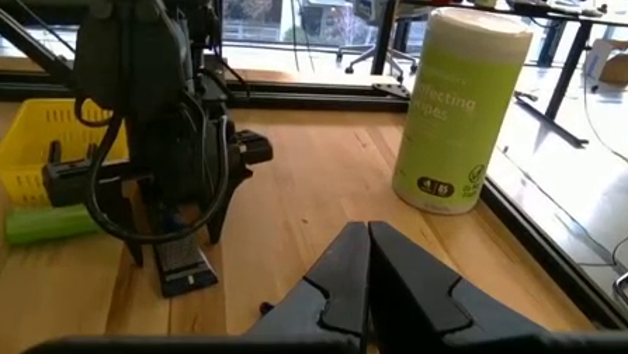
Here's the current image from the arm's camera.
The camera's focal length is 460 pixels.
Operator: Has the spot at (492, 93) got more than 0.63 m of space between it and the camera?
Robot: No.
Operator: Is the spot at (120, 106) more remote from the camera than the spot at (318, 139)?
Robot: No.
Operator: please estimate depth for the spot at (197, 76)
I need it in metres.
Robot: 0.360
